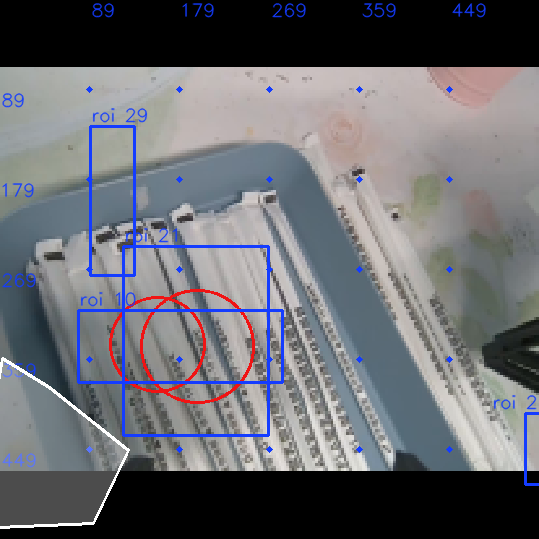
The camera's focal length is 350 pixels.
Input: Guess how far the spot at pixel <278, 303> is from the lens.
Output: 0.23 meters.
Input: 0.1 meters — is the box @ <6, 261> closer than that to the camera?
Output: Nope.
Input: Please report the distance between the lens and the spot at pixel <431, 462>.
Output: 0.22 meters.
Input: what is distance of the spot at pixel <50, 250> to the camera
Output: 0.19 meters.
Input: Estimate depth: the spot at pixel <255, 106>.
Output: 0.28 meters.
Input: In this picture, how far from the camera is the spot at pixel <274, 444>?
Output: 0.20 meters.
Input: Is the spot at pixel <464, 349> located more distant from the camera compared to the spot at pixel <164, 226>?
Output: Yep.
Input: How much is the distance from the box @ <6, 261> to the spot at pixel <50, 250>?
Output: 0.02 meters.
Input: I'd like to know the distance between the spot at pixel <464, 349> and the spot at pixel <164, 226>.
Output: 0.23 meters.
